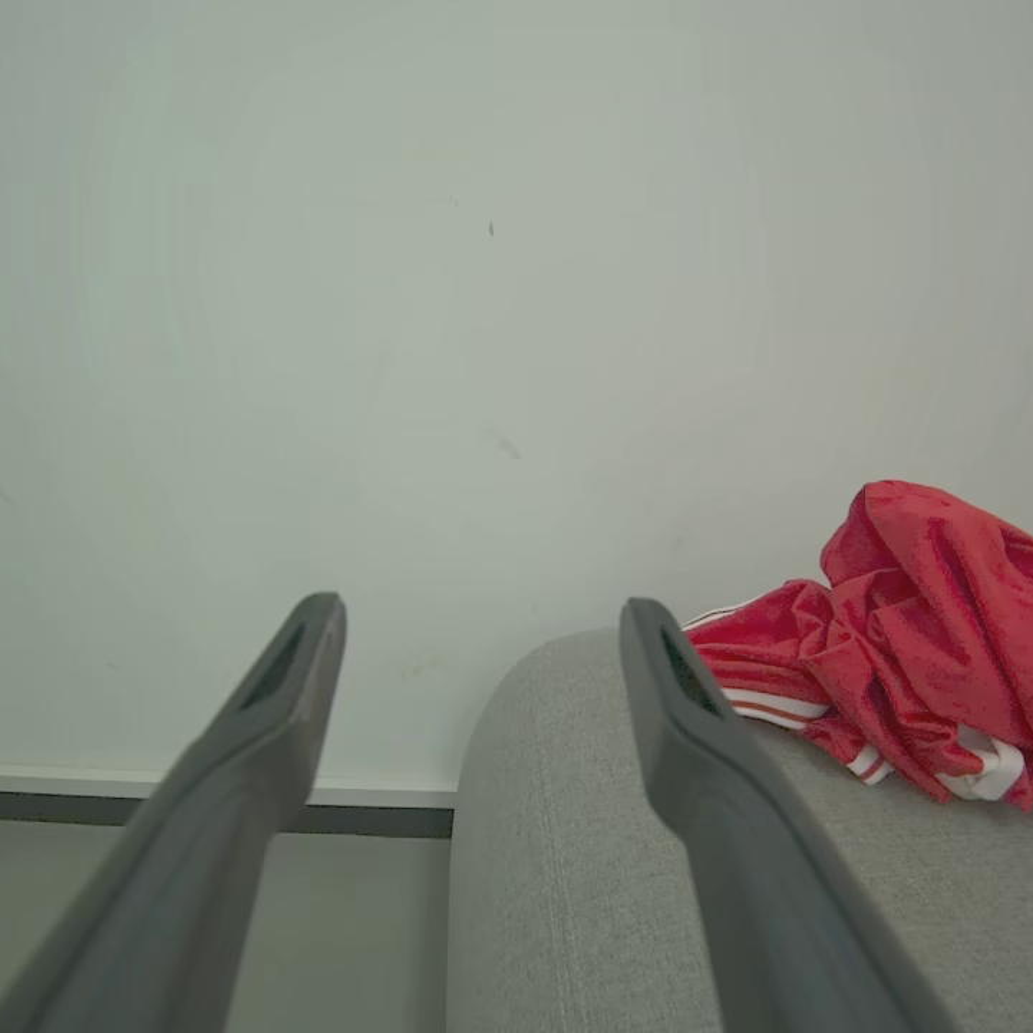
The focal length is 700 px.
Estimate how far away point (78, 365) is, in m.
0.55
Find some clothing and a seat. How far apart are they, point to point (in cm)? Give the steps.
Clothing: pixel (940, 646), depth ≈ 29.6 cm
Seat: pixel (1012, 890), depth ≈ 26.5 cm
Offset across the image ≈ 9.5 cm
Depth offset = 29.6 - 26.5 = 3.1 cm
Total distance = sqrt(offset across the image^2 + depth offset^2) = sqrt(9.5^2 + 3.1^2) = 10.0 cm
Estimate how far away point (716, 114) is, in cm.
48.7
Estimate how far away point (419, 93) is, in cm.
48.1
